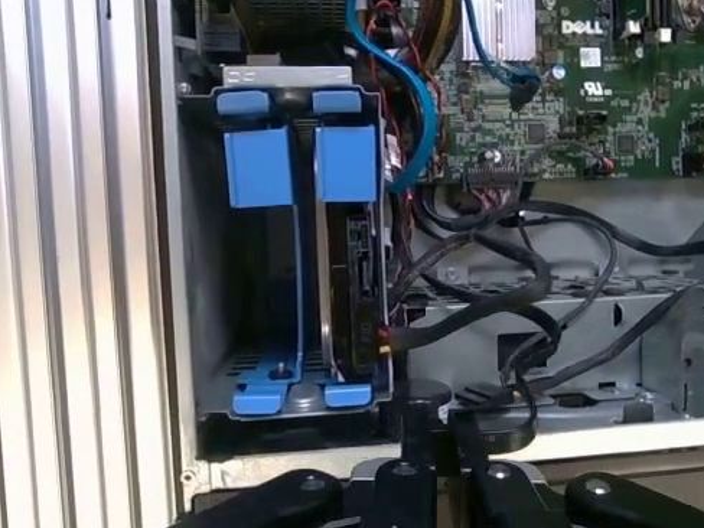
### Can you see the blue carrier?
yes

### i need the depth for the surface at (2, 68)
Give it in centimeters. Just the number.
33.7

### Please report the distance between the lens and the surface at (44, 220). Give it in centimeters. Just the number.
34.3

